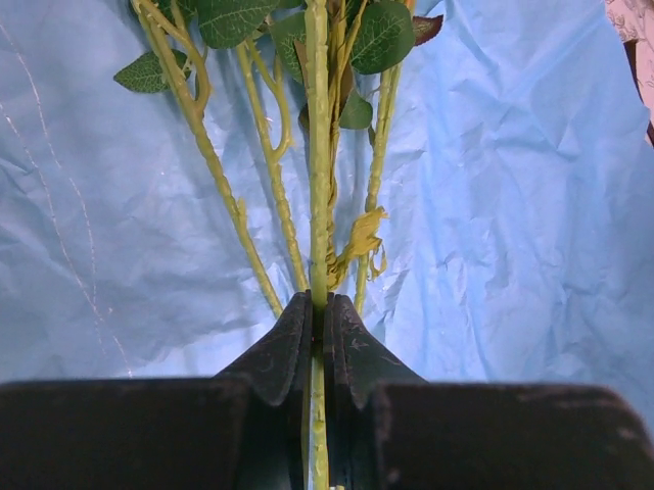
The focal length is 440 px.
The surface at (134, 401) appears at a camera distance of 1.3 inches.
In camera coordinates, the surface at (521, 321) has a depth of 10.8 inches.
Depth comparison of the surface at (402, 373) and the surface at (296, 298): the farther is the surface at (296, 298).
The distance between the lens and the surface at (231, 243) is 8.1 inches.
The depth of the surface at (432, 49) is 9.8 inches.
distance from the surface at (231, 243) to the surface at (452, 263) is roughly 5.0 inches
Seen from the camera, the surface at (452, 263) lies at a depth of 10.0 inches.
